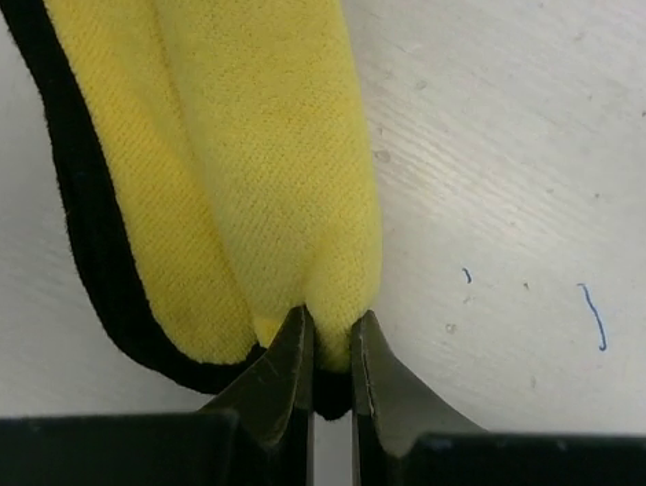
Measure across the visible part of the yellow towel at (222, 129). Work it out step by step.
Real span ≈ 7.4 cm
Edges: (108, 171), (356, 81)
Apparent span = √((356 − 108)² + (171 − 81)²) = 264 px
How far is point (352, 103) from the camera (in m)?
0.140
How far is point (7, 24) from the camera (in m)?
0.161
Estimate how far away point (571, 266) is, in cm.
17.4
